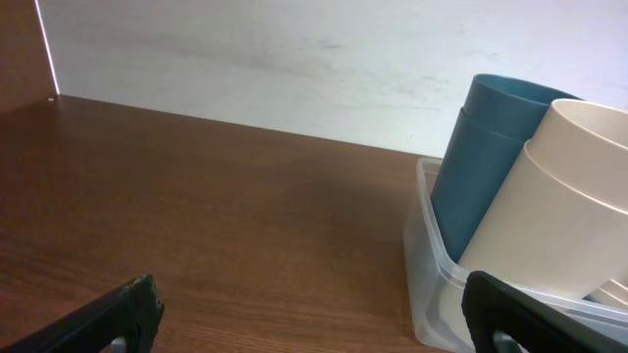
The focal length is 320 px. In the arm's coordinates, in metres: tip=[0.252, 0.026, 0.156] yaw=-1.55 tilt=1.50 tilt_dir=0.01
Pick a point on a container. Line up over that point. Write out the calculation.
Container: at (435, 275)
Going straight down, the gripper lands: below the picture
Offset right in the picture: about 0.107 m
Offset up in the picture: about 0.106 m
Picture right, in the arm's axes = (cos(yaw), sin(yaw)) = (cos(-1.55), sin(-1.55)) = (0.021, -1.000)
Picture up, in the arm's axes = (-sin(yaw), cos(yaw)) = (1.000, 0.021)
Move = offset right * picture right + offset up * picture up = 0.107 * (0.021, -1.000) + 0.106 * (1.000, 0.021) = (0.108, -0.105) m
Target = tip + move = (0.252, 0.026) + (0.108, -0.105) = (0.360, -0.079) m
Length of the move = sqrt(0.108^2 + (-0.105)^2) = 0.151 m
Already lined up (within 0.02 m)? 0.151 >= 0.02, so no
